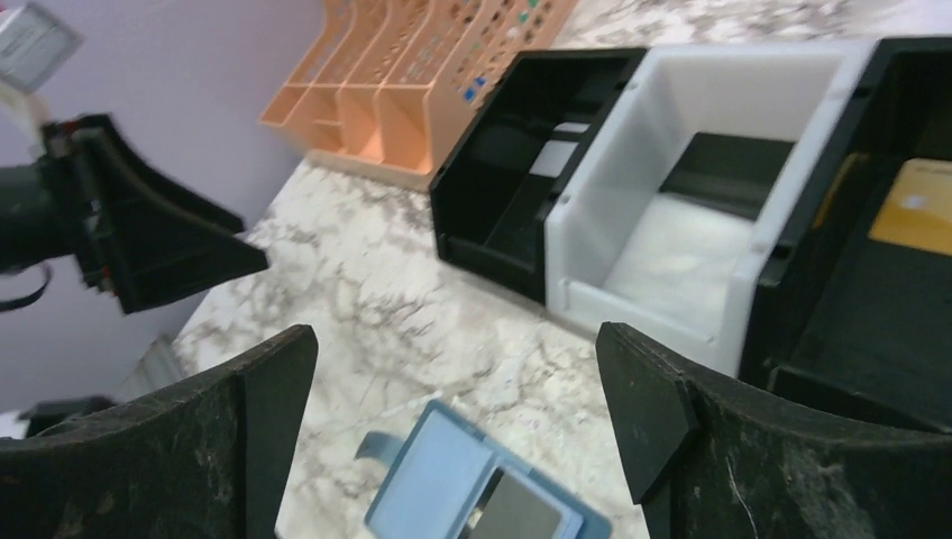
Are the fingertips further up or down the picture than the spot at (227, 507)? The fingertips are further up in the picture.
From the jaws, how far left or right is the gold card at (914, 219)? Best guess: 23.9 centimetres right.
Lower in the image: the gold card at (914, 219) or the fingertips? The fingertips are lower in the image.
